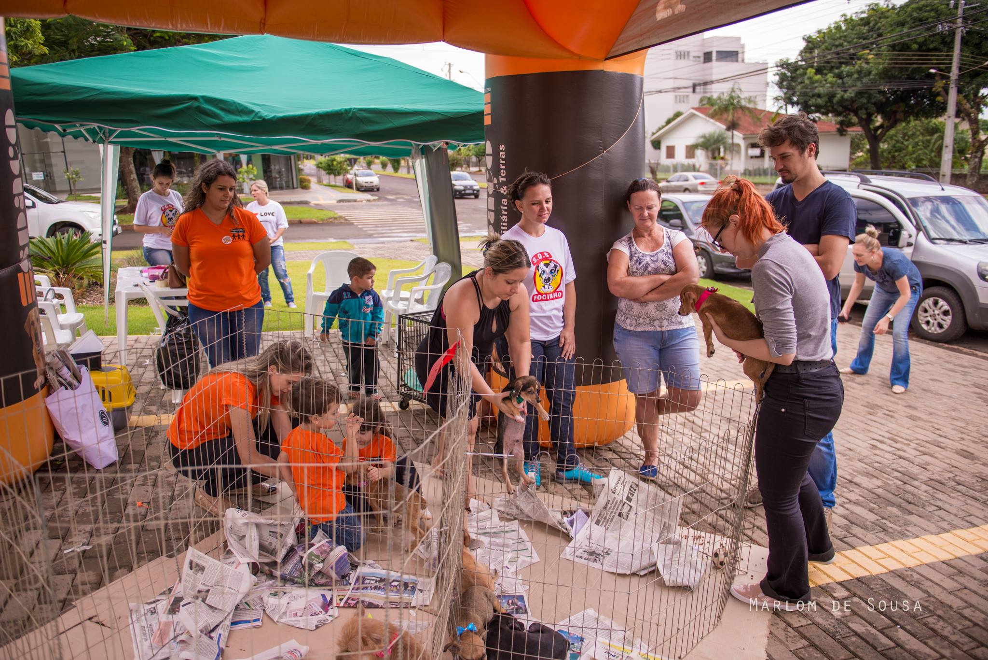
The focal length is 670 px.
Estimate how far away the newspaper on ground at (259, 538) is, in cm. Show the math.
Edges: (223, 524), (296, 541)
Physical size ≈ 34.9 cm
Apparent size = √((296 − 223)² + (541 − 524)²) = 75 px
Distance = focal length × physical size ÷ apparent size = 670 × 34.9 ÷ 75 = 311.8 cm
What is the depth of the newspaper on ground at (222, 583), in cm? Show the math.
Edges: (182, 570), (248, 591)
Physical size ≈ 29.1 cm
Apparent size = √((248 − 182)² + (591 − 570)²) = 69 px
Distance = focal length × physical size ÷ apparent size = 670 × 29.1 ÷ 69 = 282.6 cm
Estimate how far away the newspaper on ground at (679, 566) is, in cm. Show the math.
Edges: (656, 563), (706, 563)
Physical size ≈ 23.2 cm
Apparent size = 706 − 656 = 50 px
Distance = focal length × physical size ÷ apparent size = 670 × 23.2 ÷ 50 = 310.9 cm
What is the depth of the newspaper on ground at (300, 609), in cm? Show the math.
Edges: (264, 608), (337, 608)
Physical size ≈ 31.1 cm
Apparent size = 337 − 264 = 73 px
Distance = focal length × physical size ÷ apparent size = 670 × 31.1 ÷ 73 = 285.4 cm
